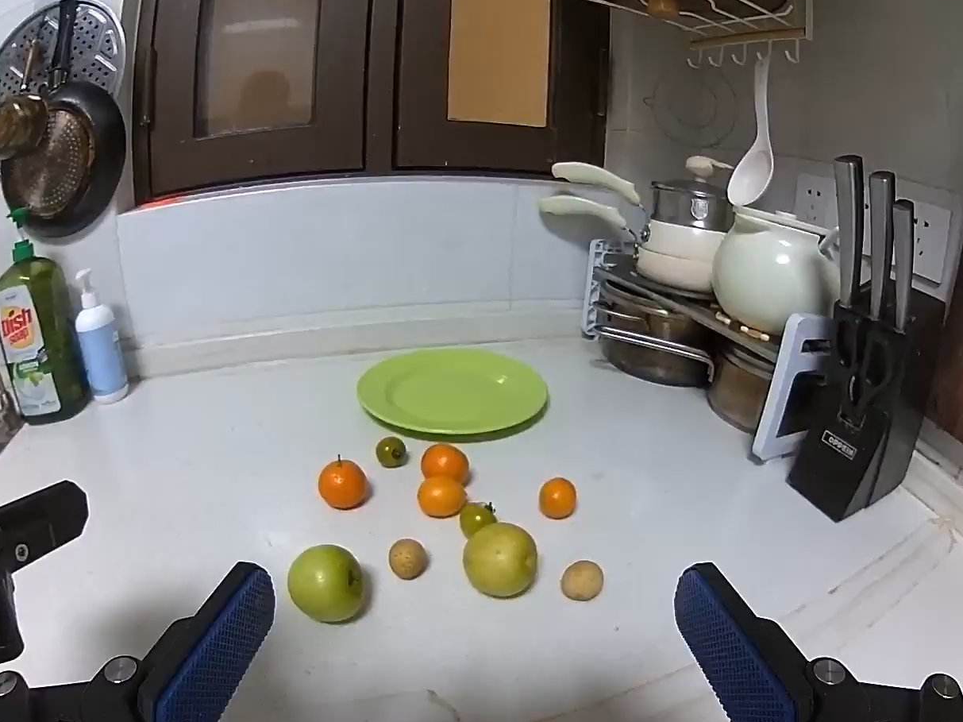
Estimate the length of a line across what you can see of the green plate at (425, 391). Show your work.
Actual span ≈ 22.0 cm
Edge pixels: (357, 391), (547, 391)
Span in pixels = 547 − 357 = 190 px
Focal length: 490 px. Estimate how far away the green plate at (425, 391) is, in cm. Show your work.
Depth = focal length × actual span ÷ span in pixels = 490 × 22.0 ÷ 190 = 56.7 cm
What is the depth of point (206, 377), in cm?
62.0
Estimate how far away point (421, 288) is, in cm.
71.2
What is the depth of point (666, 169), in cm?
69.0
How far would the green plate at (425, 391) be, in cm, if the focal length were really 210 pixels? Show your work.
Depth = focal length × actual span ÷ span in pixels = 210 × 22.0 ÷ 190 = 24.3 cm
